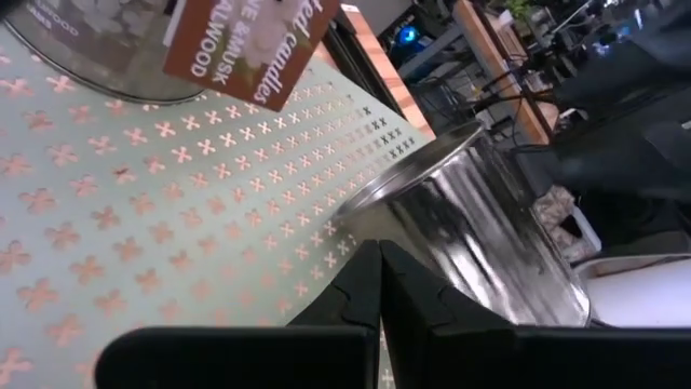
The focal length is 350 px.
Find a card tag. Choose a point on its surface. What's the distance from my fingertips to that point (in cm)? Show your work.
Where the fingertips would meet: at (380, 259), depth ≈ 11.0 cm
Card tag: at (245, 41), depth ≈ 10.1 cm
Ahead = object depth - fingertip depth = 10.1 - 11.0 = -0.9 cm
Right of the fingertips ≈ -4.0 cm
Down from the fingertips ≈ -6.5 cm
Distance = sqrt(ahead^2 + right^2 + down^2) = sqrt((-0.9)^2 + (-4.0)^2 + (-6.5)^2) = 7.7 cm
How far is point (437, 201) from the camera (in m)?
0.147
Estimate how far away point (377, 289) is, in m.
0.073
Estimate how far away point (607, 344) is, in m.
0.035
